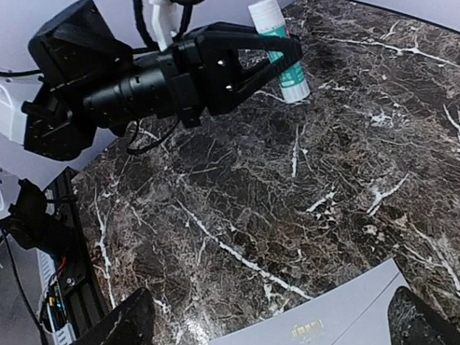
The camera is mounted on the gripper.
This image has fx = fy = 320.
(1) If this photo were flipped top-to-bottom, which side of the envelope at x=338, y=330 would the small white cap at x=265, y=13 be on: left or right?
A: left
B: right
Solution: A
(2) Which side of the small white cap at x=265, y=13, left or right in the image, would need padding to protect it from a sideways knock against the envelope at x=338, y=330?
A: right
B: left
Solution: A
